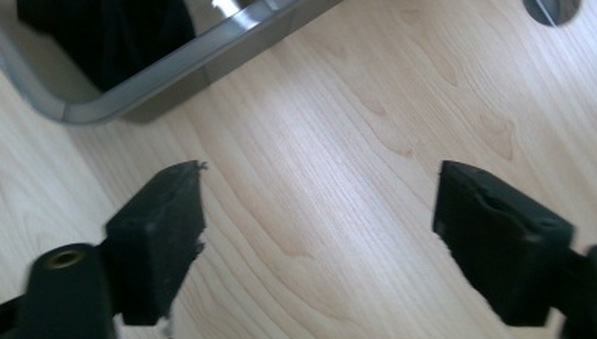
the grey plastic divided tray located at (220, 43) depth value ... 14.4cm.
lens-to-crumpled black cloth located at (108, 25) distance ... 19.7cm.
the spot at pixel (559, 50) compared to the spot at pixel (151, 79), nearer ... The spot at pixel (151, 79).
lens-to-spot at pixel (188, 119) distance ... 21.0cm.
est. distance the crumpled black cloth located at (108, 25) to the spot at pixel (217, 17) ... 6.5cm.
camera depth of the spot at pixel (243, 193) ... 21.4cm.
